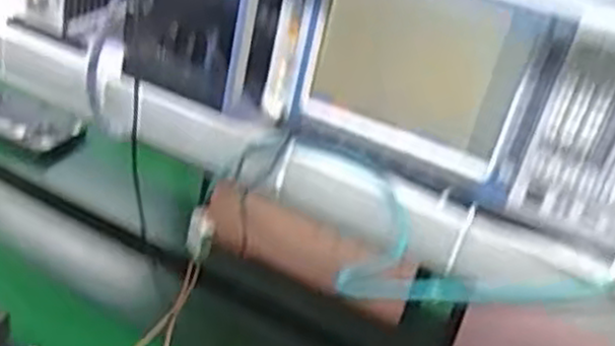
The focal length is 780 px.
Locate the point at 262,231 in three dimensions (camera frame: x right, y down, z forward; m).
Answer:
(-0.067, 0.086, 1.141)

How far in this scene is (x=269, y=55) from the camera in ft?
2.390

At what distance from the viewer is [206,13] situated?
2.446 feet

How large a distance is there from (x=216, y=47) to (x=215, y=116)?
0.216 ft

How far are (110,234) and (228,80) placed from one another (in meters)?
0.644

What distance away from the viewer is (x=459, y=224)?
69.8 centimetres

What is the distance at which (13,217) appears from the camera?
50.82 inches

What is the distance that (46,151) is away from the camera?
4.759ft

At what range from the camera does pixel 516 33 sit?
64.4 centimetres

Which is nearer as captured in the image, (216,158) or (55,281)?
(216,158)

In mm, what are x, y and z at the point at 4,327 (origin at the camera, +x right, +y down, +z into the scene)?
(-386, 198, 951)

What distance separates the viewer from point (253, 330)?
127.4 centimetres

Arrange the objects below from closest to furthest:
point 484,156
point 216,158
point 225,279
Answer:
point 484,156 < point 216,158 < point 225,279

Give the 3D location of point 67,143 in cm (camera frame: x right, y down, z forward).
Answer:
(-45.7, -5.7, 144.4)

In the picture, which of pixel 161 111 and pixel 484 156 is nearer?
pixel 484 156

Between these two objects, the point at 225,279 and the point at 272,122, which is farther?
the point at 225,279

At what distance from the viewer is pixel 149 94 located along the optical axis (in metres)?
0.761

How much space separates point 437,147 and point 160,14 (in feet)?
1.076

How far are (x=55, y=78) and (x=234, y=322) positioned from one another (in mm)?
604

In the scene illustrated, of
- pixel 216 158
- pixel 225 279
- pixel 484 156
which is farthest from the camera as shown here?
pixel 225 279

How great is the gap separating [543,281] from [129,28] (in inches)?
18.89

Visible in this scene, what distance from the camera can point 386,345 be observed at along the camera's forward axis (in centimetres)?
117.5

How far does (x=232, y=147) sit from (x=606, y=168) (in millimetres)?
312
